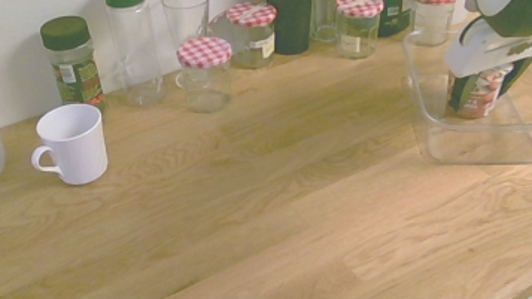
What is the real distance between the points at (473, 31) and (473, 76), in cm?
9.3
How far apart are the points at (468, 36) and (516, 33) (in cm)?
13.6
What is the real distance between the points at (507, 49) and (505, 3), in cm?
20.4
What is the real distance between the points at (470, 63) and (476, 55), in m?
0.012
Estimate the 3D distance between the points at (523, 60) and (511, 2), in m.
0.280
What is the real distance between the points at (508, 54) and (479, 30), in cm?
8.4
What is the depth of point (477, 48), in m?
0.716
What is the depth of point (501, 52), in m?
0.751
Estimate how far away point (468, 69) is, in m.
0.747
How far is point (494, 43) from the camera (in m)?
0.731
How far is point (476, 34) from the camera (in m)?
0.708
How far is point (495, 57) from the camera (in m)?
0.753
